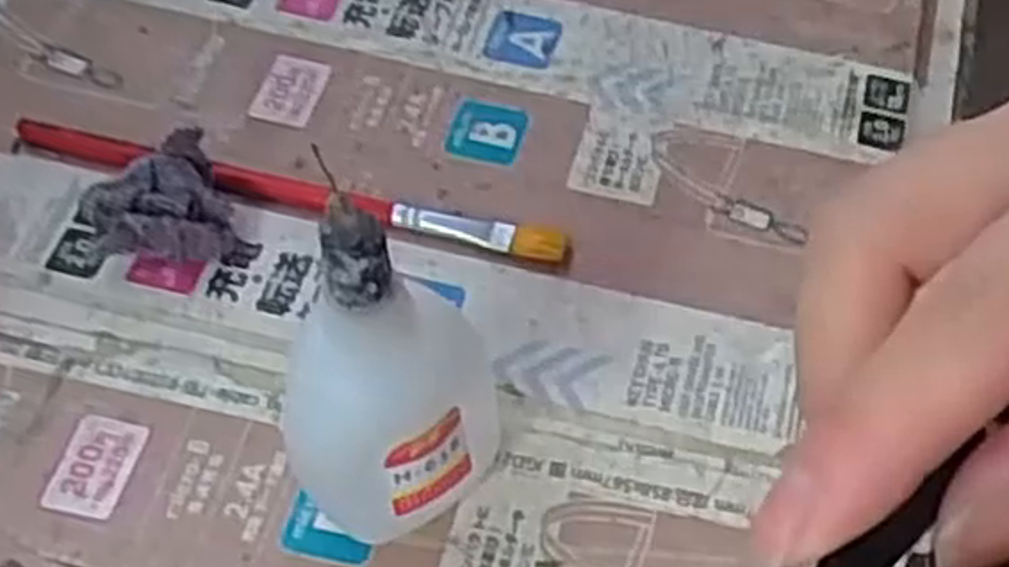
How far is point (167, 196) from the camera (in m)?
0.29
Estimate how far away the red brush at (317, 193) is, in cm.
32.0
